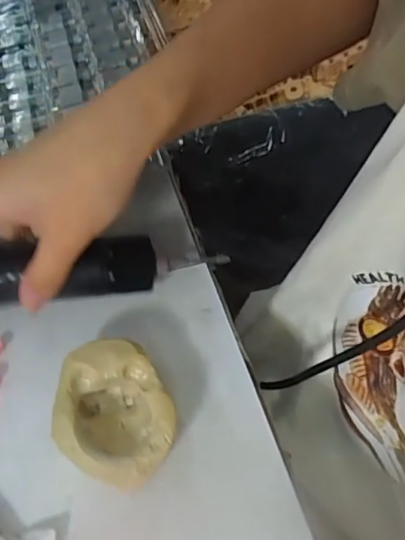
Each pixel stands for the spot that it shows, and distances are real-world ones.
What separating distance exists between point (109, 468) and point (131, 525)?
0.134 ft

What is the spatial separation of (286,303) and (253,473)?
0.427 ft

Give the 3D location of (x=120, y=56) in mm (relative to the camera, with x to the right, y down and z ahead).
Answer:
(-61, -149, 362)

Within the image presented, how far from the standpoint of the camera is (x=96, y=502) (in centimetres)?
24.2

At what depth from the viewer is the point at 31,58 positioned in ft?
1.15

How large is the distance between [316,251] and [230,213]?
0.29 metres

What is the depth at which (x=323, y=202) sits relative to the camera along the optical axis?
614 mm

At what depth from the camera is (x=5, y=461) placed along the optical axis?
24.9 centimetres

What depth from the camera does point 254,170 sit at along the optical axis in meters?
0.55

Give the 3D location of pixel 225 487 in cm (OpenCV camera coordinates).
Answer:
(1.0, 10.9, 25.6)

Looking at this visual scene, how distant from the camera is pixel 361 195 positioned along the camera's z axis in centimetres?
28.8

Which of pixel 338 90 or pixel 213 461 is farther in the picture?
pixel 338 90

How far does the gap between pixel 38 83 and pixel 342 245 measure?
0.22 m

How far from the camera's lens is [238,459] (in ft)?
0.87

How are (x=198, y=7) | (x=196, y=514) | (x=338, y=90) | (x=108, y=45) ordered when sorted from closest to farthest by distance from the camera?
(x=196, y=514), (x=338, y=90), (x=108, y=45), (x=198, y=7)

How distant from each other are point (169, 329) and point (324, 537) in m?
0.20

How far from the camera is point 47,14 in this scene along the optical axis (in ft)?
1.25

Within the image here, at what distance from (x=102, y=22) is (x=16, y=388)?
27.6 centimetres

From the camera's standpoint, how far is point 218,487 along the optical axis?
25.6 centimetres

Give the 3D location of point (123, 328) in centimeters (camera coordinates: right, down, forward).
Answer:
(-4.8, 3.5, 29.8)

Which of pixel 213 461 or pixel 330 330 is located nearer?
pixel 213 461

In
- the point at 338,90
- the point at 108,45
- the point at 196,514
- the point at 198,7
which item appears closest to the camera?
the point at 196,514
